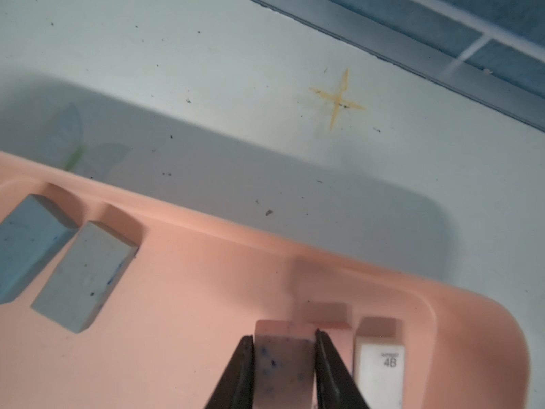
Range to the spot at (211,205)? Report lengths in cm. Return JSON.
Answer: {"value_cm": 13.2}
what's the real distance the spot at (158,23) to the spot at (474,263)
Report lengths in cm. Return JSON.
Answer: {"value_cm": 23.9}
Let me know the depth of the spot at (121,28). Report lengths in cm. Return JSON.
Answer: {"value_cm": 14.1}
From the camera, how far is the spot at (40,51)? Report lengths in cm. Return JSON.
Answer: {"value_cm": 13.5}
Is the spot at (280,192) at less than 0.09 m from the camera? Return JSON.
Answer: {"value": false}
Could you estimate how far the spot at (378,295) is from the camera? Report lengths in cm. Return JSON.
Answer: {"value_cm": 13.3}
